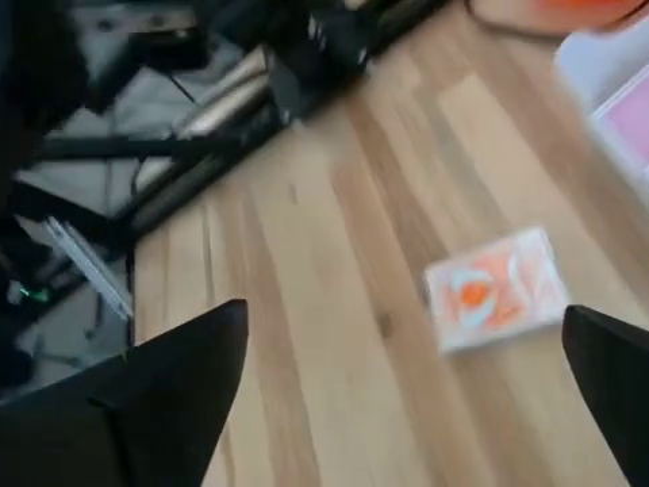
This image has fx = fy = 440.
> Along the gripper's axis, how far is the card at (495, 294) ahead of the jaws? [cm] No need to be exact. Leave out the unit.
18
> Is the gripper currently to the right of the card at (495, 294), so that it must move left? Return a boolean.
false
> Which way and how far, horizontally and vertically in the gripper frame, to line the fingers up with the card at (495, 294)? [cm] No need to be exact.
right 8 / down 8
